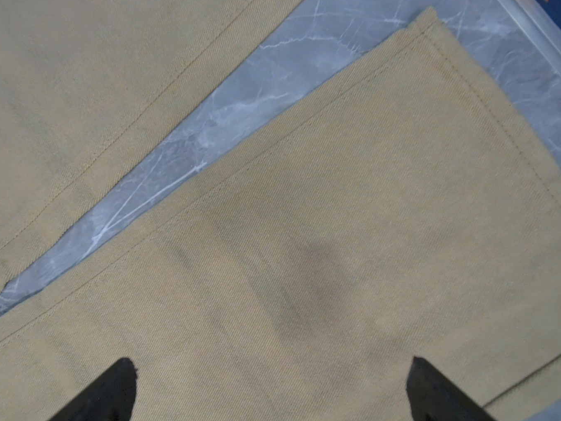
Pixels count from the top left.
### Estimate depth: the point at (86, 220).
20.3 cm.

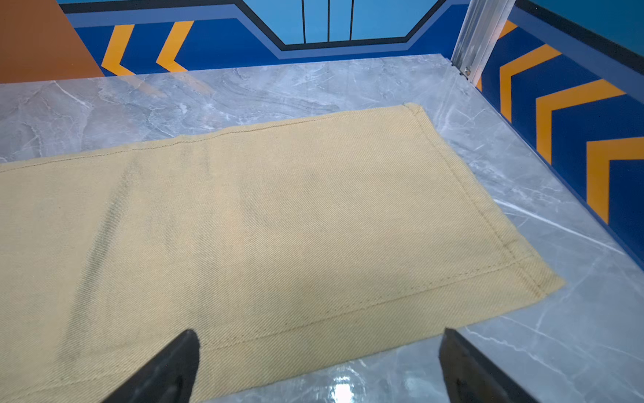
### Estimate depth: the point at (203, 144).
26.8 cm.

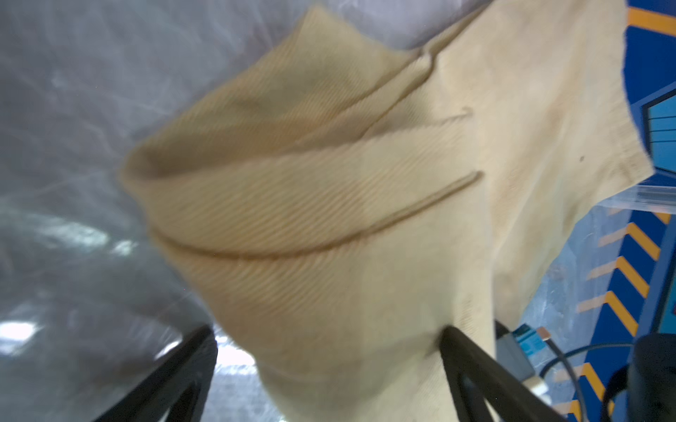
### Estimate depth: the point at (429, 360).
10.1 cm.

